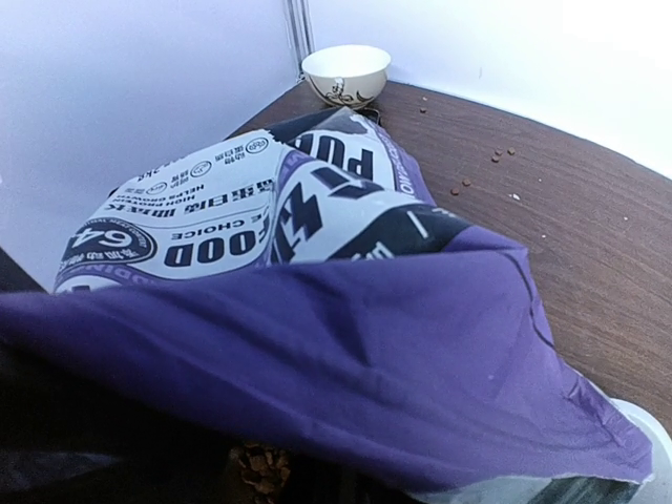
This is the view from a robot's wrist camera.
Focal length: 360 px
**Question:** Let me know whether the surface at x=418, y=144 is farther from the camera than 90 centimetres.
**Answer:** no

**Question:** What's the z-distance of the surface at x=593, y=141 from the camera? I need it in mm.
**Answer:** 411 millimetres

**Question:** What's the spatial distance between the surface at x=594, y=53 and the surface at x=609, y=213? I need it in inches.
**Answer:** 8.5 inches

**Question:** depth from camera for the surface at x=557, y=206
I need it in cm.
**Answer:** 32.6 centimetres

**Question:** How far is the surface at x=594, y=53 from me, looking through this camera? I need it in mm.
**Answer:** 328 millimetres

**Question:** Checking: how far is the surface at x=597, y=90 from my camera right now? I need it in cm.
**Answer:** 35.9 centimetres

